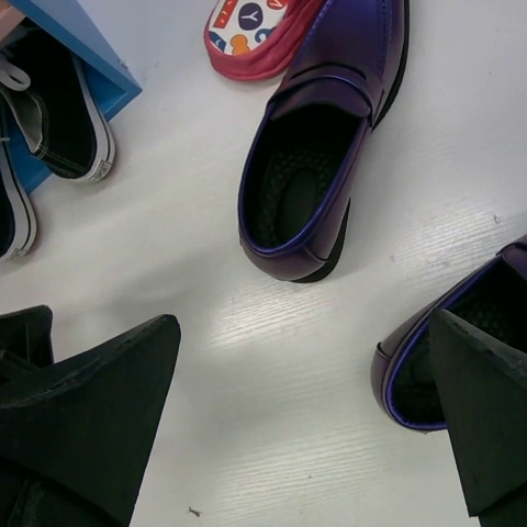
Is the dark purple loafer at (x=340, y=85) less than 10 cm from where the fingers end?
No
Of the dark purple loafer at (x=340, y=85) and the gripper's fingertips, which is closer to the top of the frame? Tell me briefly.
The dark purple loafer at (x=340, y=85) is nearer the top of the frame than the gripper's fingertips.
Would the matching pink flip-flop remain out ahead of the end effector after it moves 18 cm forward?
Yes
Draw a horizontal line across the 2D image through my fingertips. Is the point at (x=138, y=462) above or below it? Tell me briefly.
In the 2D image, the point at (x=138, y=462) is below the fingertips.
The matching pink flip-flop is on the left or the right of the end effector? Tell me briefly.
Left!
